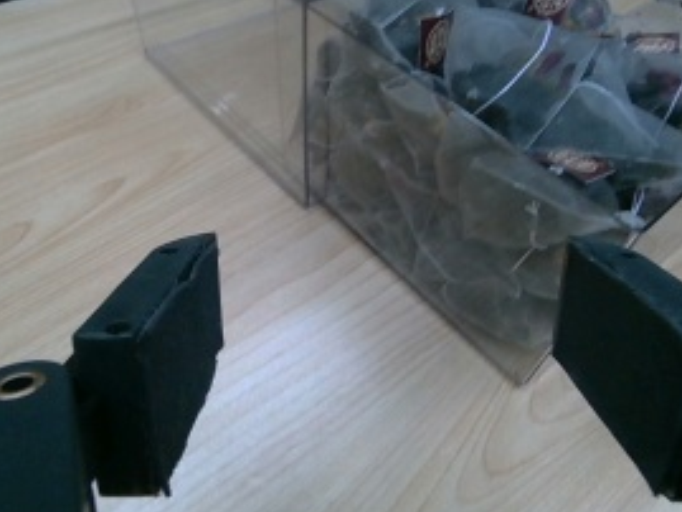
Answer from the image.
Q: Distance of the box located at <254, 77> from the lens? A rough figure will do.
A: ~25cm
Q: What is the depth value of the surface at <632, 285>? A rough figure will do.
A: ~8cm
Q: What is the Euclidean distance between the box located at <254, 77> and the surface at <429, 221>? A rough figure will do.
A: ~11cm
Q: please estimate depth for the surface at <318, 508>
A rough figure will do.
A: ~19cm
